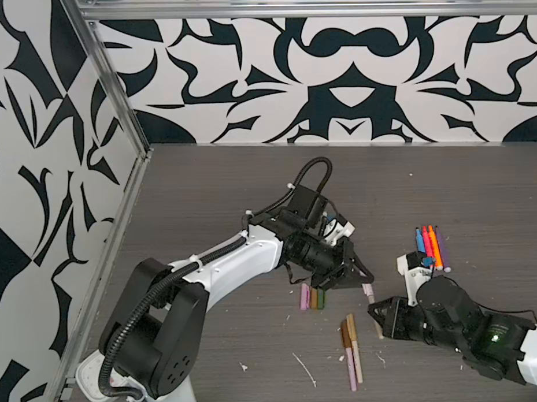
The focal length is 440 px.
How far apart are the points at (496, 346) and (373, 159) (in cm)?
75.8
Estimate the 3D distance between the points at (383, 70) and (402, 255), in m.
0.53
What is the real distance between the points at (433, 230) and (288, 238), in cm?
48.8
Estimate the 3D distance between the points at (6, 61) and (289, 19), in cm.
55.2
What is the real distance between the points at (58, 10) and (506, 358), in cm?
106.0
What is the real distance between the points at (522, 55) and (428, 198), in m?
0.41
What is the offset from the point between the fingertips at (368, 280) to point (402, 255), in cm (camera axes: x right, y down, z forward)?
5.3, -5.9, -7.6
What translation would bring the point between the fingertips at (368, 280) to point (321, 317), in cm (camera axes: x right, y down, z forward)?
-9.1, 9.3, 7.8
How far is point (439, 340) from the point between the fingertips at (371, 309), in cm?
16.9
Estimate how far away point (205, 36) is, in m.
1.01
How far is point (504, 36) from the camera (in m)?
1.03
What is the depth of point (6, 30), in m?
0.76
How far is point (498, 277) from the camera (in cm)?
97.9
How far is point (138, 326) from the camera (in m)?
0.48
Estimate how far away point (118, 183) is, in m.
1.16
